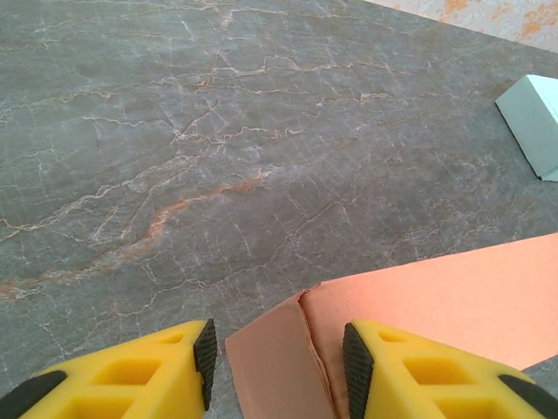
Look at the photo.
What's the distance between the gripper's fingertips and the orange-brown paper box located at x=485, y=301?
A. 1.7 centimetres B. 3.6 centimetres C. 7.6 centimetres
C

